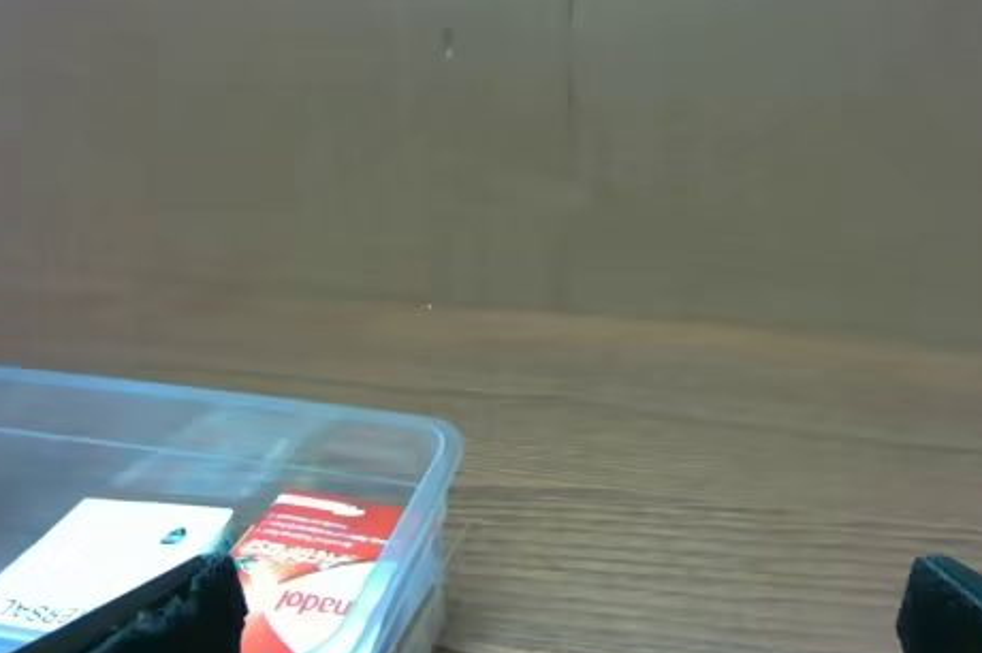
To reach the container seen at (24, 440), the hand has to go left.
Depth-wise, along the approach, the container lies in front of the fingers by 21.2 centimeters.
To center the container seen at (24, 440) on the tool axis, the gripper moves 26.5 centimeters to the left and 11.3 centimeters down.
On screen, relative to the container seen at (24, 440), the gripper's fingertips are lower.
